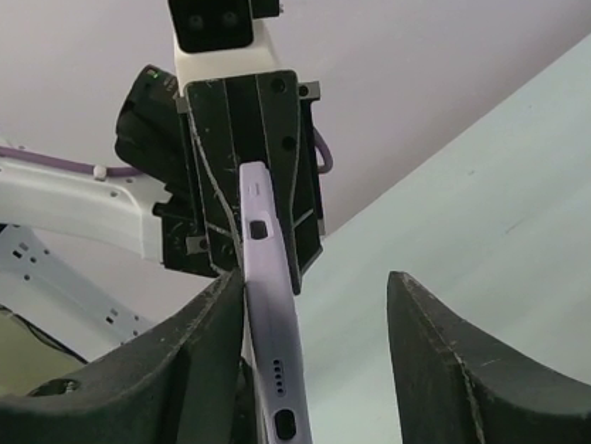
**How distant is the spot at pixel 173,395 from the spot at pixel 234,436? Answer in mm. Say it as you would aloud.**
Five hundred ninety-two millimetres

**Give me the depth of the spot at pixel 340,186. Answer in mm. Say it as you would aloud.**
Eight hundred sixty millimetres

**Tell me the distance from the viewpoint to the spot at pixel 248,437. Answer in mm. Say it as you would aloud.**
Six hundred fifteen millimetres

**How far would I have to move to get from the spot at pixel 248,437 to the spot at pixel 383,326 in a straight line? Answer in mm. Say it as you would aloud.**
One hundred ninety-two millimetres

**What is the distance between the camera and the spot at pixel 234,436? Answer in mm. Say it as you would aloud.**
Six hundred twenty-six millimetres

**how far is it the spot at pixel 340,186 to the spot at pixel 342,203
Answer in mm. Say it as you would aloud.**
Twenty-nine millimetres

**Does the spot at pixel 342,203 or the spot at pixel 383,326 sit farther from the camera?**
The spot at pixel 342,203

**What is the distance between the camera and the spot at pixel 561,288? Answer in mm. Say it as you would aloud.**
Four hundred eighty-three millimetres

